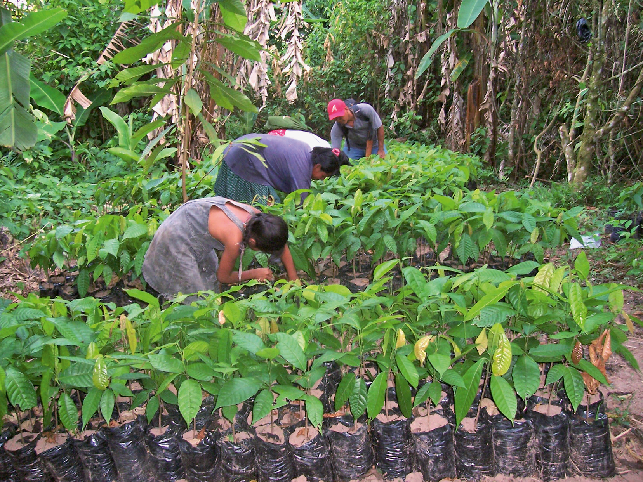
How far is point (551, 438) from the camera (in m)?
1.670
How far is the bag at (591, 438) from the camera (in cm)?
182.2
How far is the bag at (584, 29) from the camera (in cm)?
660.0
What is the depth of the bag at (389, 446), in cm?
172.0
